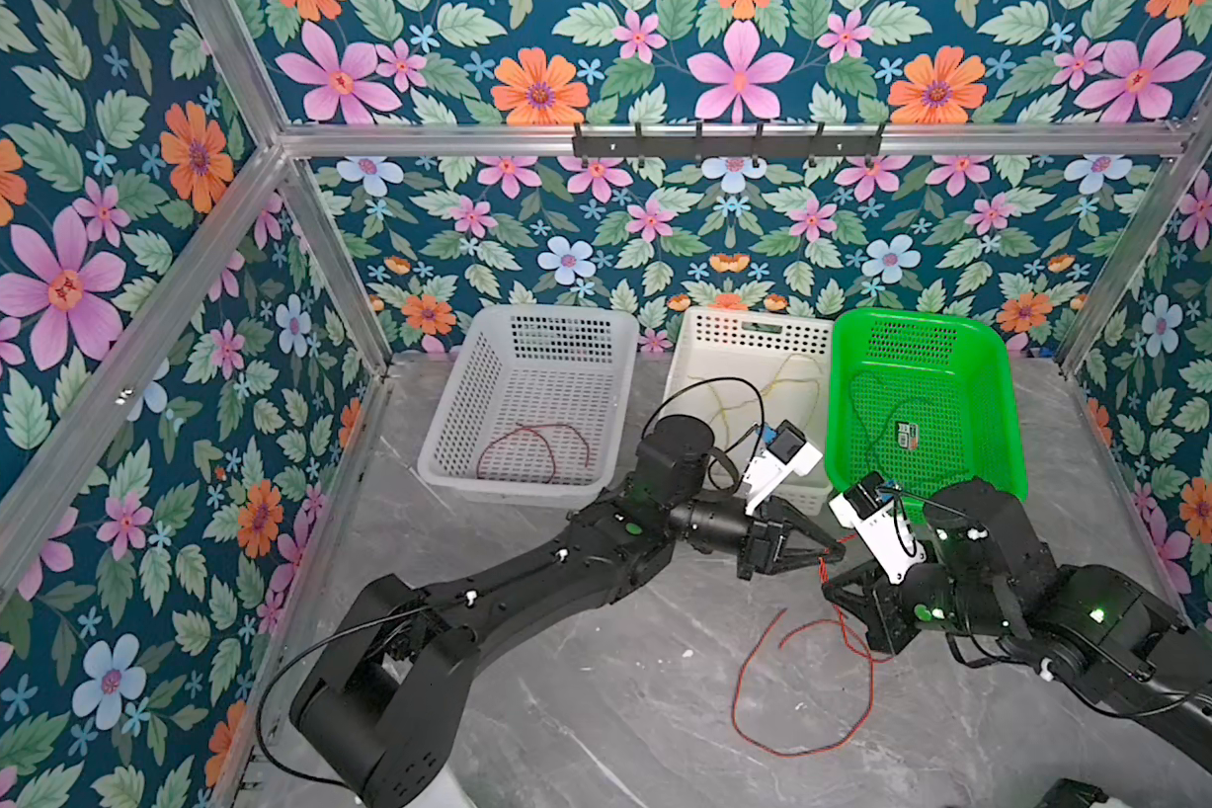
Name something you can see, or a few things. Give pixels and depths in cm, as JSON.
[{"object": "green cable", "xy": [870, 439], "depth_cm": 110.5}, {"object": "black hook bar", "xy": [638, 146], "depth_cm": 93.4}, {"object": "green plastic basket", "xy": [927, 401], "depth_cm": 115.8}, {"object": "white mesh basket", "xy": [537, 400], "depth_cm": 115.6}]
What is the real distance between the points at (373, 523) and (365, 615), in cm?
61.2
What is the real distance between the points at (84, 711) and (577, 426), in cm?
64.6
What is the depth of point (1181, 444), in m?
1.001
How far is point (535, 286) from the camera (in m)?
1.154
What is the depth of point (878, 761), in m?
0.825
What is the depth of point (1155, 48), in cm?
87.1
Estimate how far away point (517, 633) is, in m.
0.529
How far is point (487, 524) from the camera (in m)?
1.022
